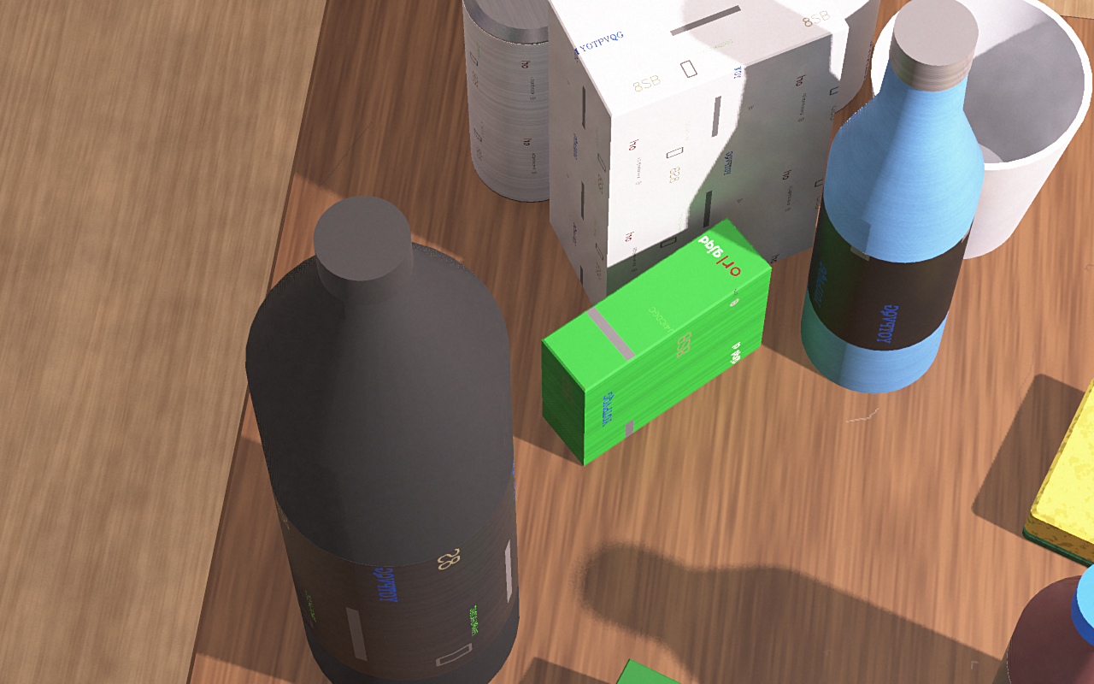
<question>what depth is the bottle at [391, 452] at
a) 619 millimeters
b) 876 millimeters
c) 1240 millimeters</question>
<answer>b)</answer>
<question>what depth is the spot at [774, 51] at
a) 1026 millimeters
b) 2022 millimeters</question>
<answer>a)</answer>
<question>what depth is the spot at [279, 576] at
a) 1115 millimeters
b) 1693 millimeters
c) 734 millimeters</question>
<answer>a)</answer>
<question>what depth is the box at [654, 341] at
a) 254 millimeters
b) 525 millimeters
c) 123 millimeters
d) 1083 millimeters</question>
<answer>d)</answer>
